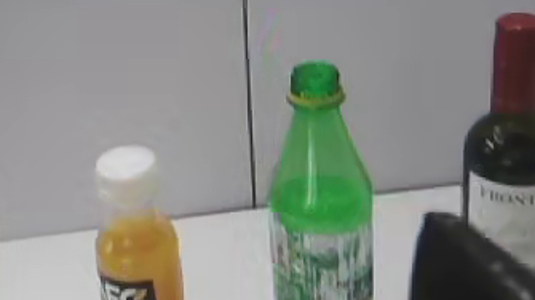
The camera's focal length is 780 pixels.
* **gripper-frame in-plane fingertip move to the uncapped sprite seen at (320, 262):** Right: 7 centimeters, down: 19 centimeters
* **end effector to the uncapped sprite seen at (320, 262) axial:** 28 centimeters
